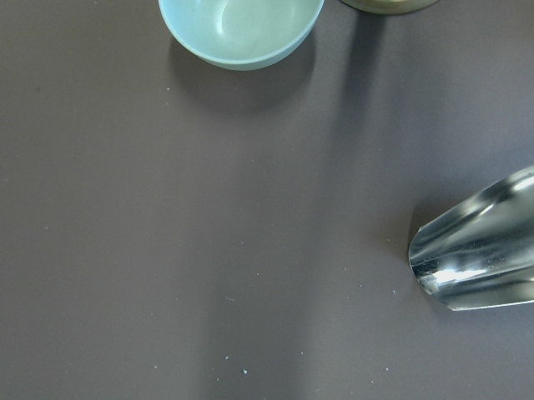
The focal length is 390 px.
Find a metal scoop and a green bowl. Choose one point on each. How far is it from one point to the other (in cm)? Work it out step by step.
Metal scoop: pixel (471, 257), depth ≈ 31.0 cm
Green bowl: pixel (244, 35), depth ≈ 34.9 cm
Gap across the image ≈ 26.9 cm
Depth gap = 34.9 - 31.0 = 3.9 cm
Distance = sqrt(gap across the image^2 + depth gap^2) = sqrt(26.9^2 + 3.9^2) = 27.2 cm
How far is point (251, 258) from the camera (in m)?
0.339
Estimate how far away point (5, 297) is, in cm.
36.0
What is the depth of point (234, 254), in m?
0.341
